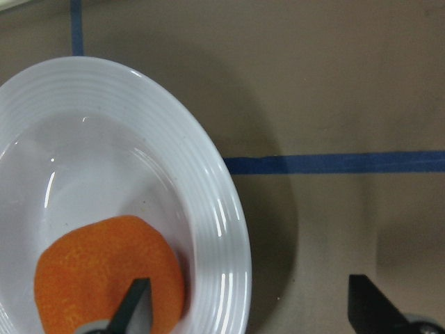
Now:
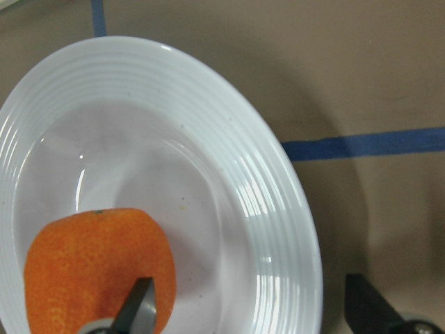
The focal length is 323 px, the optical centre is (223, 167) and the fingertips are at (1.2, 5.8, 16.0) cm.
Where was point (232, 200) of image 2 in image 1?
[184, 205]
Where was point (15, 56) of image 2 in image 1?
out of view
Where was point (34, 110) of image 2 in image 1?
[12, 113]
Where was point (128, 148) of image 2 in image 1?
[96, 154]
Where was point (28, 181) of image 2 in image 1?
[0, 179]
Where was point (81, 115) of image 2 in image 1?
[55, 122]
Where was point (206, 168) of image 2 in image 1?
[163, 175]
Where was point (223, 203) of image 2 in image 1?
[177, 208]
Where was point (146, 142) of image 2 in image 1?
[112, 149]
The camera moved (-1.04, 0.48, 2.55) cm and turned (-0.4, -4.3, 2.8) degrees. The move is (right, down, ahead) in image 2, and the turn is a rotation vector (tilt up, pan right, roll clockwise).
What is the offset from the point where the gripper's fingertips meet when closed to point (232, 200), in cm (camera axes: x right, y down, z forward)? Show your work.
Match in image 1: (184, 205)
Lens distortion: small
Corrected for the turn = (184, 205) rotated by (0.4, 4.3, -2.8) degrees = (210, 204)
Parallax in x = 210 - 232 = -22 px
Pixels from centre = 210 - 223 = -13 px
Depth = (focal length · move right - pixels from centre · move ahead) / parallax = (323 · (-1.04) - (-13) · 2.55) / (-22) = (-335.92 - (-33.15)) / (-22) = -302.77 / (-22) = 13.8 cm
Right of the camera = (x - centre x) · depth / focal length = (232 - 223) · 13.8 / 323 = 0.4 cm
Down from the camera = (y - centre y) · depth / focal length = (200 - 167) · 13.8 / 323 = 1.4 cm
Offset = (right, down, depth) - fingertips = (0.4, 1.4, 13.8) - (1.2, 5.8, 16.0) = (-0.8, -4.4, -2.2) cm
If I closed now, would that point be between the fingertips? no
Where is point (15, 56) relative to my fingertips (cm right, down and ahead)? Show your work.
Match in image 1: out of view, so can't triangulate
Depth ≈ 23.7 cm
Right of the camera = (x - centre x) · depth / focal length = (15 - 223) · 23.7 / 323 = -15.3 cm
Down from the camera = (y - centre y) · depth / focal length = (56 - 167) · 23.7 / 323 = -8.1 cm
Offset = (right, down, depth) - fingertips = (-15.3, -8.1, 23.7) - (1.2, 5.8, 16.0) = (-16.5, -13.9, 7.7) cm
If I closed now, would that point be between the fingertips? no
